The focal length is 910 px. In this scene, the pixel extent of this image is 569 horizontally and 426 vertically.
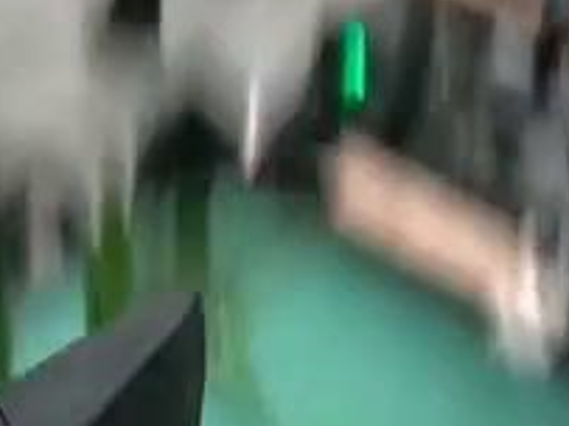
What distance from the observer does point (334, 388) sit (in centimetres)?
67.0

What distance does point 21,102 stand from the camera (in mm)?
2603

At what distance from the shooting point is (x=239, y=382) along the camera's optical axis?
0.653 meters

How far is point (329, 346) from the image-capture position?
0.707 meters

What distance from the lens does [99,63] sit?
2880 millimetres

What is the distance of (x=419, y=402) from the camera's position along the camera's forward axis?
2.233 ft

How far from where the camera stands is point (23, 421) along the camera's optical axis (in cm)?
7.3

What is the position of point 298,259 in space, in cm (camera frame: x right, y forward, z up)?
(1.3, 79.3, -3.9)

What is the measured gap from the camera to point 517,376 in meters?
0.734

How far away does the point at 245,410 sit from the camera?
631 mm
